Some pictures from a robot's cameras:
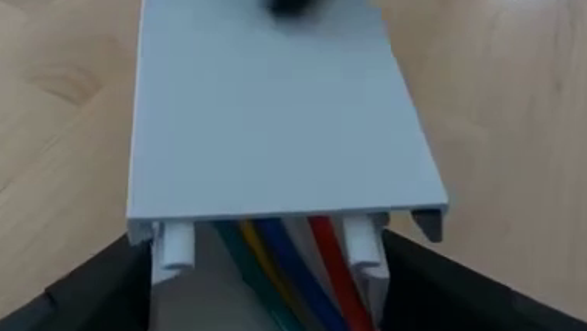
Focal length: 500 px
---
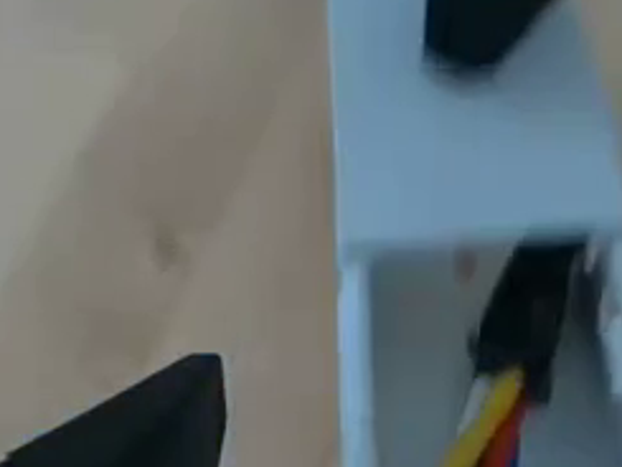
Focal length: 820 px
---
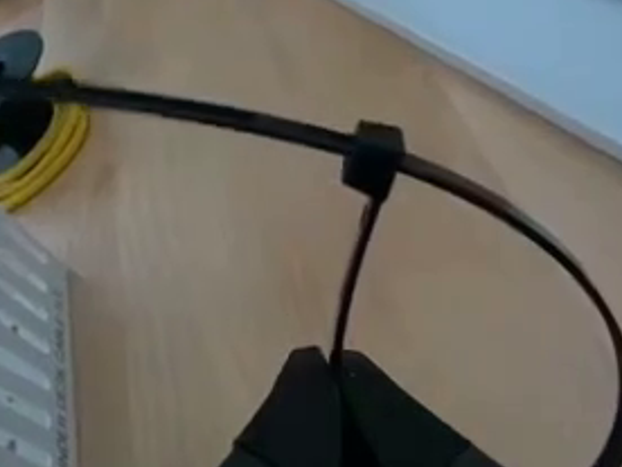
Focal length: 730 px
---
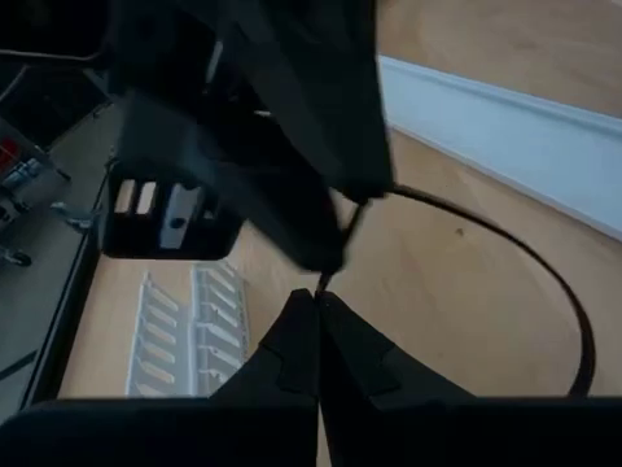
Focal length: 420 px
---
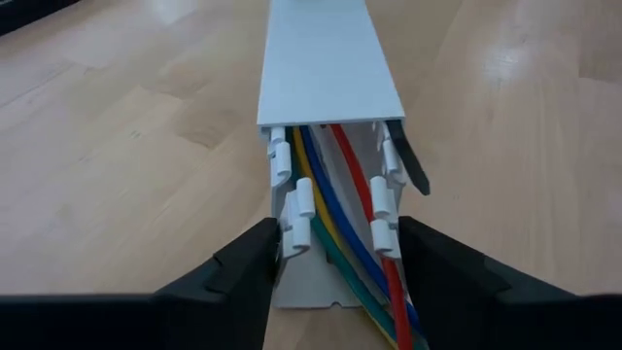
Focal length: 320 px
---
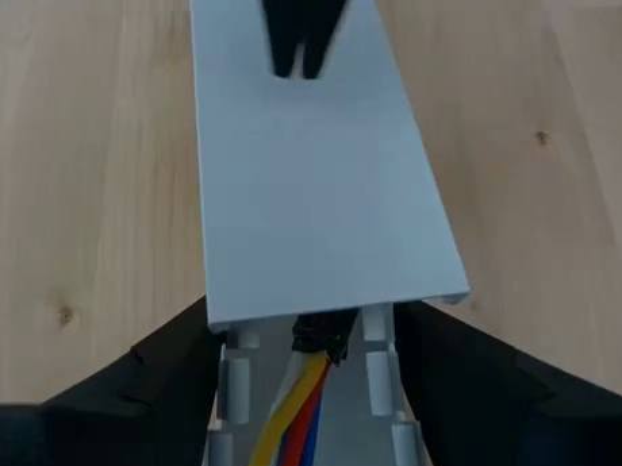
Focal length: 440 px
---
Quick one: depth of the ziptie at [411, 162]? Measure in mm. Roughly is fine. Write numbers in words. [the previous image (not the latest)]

Ninety-five millimetres

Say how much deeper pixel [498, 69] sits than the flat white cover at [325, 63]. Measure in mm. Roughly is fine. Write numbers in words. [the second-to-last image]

Eighty-two millimetres

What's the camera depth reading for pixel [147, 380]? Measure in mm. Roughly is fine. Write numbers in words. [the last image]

Sixty-one millimetres

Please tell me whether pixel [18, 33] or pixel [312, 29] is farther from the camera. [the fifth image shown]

Pixel [18, 33]

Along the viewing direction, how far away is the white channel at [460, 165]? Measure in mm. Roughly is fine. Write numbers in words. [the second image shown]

One hundred fifty-three millimetres

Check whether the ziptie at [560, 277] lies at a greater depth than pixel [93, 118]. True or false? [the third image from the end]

False

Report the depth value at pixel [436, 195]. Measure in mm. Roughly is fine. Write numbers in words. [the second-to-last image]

One hundred thirty-nine millimetres

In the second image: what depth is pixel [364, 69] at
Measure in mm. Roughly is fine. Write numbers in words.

One hundred sixty-two millimetres

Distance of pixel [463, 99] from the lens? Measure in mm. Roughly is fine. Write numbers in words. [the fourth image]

Two hundred eighty-eight millimetres

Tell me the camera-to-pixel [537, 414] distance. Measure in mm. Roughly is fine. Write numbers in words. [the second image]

One hundred sixty-five millimetres

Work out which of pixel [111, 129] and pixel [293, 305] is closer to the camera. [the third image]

Pixel [293, 305]

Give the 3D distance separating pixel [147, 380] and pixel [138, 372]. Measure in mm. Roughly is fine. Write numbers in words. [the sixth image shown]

Four millimetres

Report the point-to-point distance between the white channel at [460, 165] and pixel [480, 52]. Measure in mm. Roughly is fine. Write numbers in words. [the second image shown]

Twenty-two millimetres

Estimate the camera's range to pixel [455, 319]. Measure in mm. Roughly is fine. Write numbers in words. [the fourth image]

One hundred ninety-seven millimetres

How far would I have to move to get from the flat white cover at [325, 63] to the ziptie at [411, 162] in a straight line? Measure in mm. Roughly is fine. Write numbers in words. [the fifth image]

Fifty millimetres

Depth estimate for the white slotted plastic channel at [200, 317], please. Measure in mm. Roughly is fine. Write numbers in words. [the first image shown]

One hundred nine millimetres

